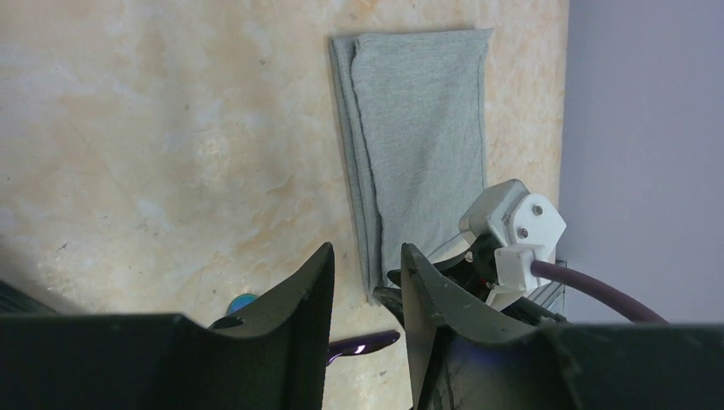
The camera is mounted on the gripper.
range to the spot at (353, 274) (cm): 35
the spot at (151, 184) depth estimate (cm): 22
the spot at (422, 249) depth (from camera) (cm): 42
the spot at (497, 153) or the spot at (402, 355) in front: spot at (402, 355)
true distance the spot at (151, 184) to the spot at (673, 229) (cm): 84
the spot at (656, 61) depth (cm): 64
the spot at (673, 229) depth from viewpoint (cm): 68
